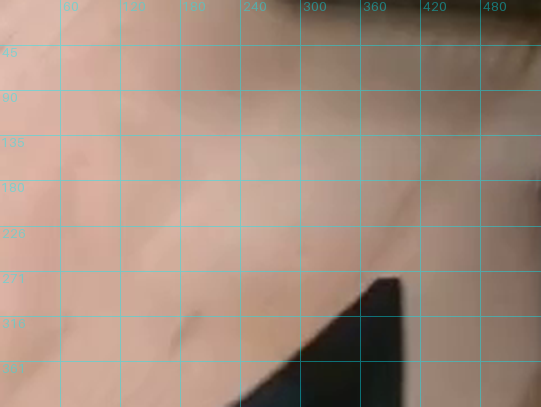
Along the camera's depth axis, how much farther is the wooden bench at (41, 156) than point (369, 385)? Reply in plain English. Around 105 millimeters, I think.
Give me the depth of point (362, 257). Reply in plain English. Roughly 175 millimeters.
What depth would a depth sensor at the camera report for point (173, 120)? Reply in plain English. 178 millimeters or so.
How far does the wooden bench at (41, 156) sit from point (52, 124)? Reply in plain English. About 8 millimeters, straight-line.
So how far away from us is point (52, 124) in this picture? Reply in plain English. It's about 178 millimeters away.
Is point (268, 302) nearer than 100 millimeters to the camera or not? no
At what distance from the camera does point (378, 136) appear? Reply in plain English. Looks like 180 millimeters.
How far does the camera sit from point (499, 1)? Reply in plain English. It's roughly 170 millimeters from the lens.
